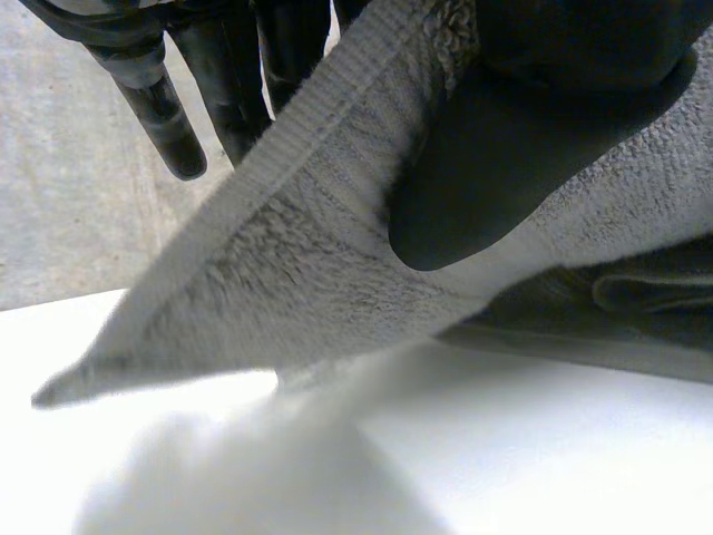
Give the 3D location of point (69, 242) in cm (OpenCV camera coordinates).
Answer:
(-33.1, -3.3, 49.8)

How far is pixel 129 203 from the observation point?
524mm

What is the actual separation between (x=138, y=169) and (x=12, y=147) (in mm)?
121

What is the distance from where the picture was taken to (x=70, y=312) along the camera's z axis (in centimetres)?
42.9

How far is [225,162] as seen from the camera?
573 millimetres

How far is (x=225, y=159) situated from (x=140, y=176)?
105 mm

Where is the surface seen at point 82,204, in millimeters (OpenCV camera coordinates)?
(-316, -77, 499)

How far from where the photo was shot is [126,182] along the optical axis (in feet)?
1.704

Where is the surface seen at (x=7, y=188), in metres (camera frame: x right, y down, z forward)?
(-0.374, -0.088, 0.463)

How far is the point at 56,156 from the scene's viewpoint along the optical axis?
0.480 meters

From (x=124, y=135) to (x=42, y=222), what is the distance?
13.3 cm

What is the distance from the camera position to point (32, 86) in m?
0.462

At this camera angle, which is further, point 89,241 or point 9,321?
point 89,241

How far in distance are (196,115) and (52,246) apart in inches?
8.98

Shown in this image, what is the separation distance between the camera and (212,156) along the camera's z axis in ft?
1.847

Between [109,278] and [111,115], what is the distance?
19.1cm

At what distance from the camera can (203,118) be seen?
1.811ft

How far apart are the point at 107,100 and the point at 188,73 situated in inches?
3.97

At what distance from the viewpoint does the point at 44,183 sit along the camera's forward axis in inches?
18.83
